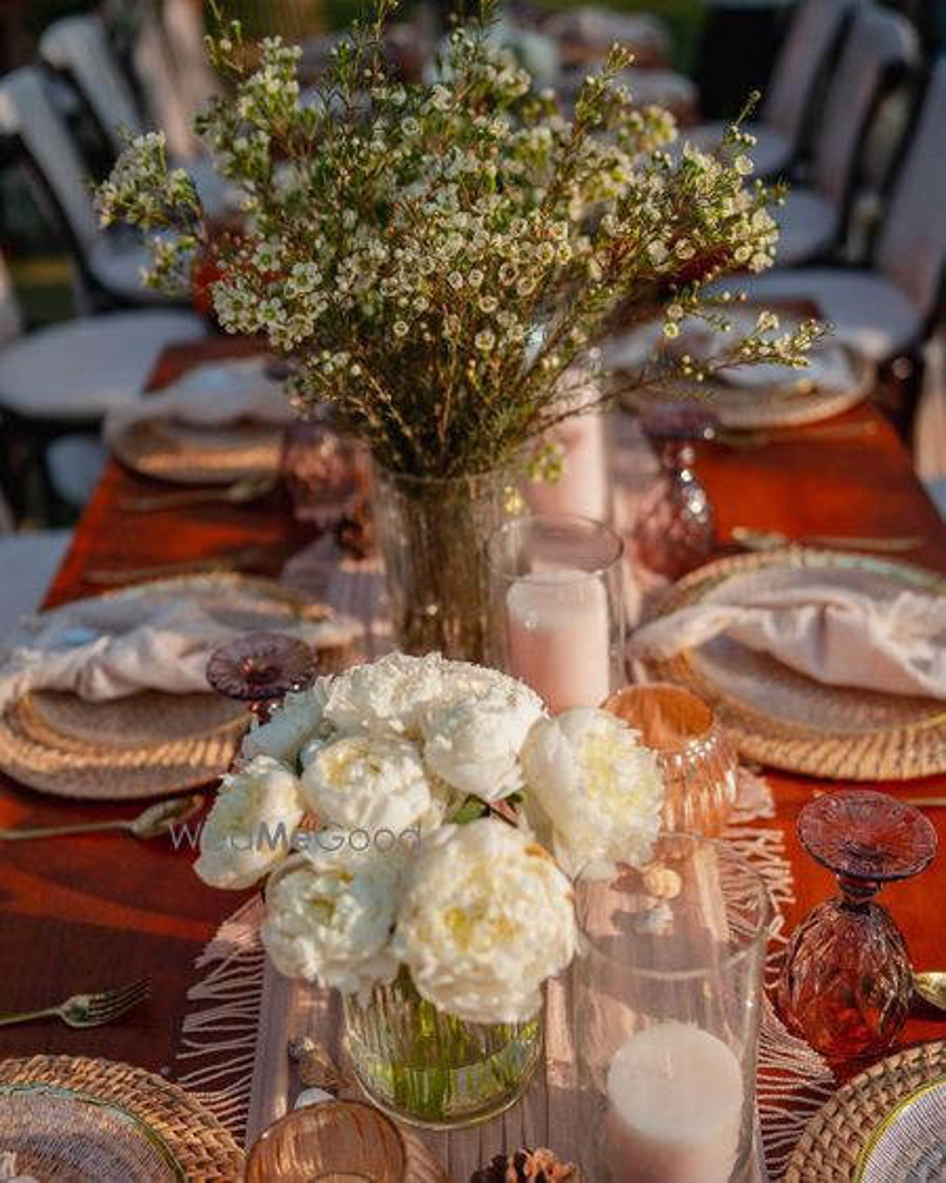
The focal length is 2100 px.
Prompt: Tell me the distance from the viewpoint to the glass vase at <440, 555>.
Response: ~1626 mm

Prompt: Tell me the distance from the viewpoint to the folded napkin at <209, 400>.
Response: ~2217 mm

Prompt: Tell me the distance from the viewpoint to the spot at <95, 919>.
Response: ~1464 mm

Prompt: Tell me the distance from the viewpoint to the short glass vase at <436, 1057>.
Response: ~1233 mm

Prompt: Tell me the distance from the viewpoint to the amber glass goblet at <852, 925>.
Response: ~1306 mm

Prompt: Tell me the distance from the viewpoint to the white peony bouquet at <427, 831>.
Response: ~1131 mm

